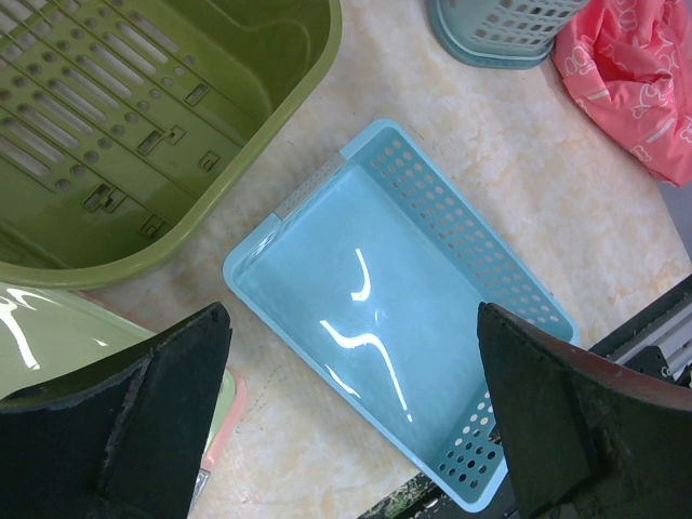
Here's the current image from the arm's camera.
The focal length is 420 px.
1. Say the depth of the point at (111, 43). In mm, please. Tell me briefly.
Somewhere near 368 mm.
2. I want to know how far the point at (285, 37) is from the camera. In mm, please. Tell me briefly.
339 mm or so.
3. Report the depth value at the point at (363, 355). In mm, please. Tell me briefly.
Maybe 422 mm.
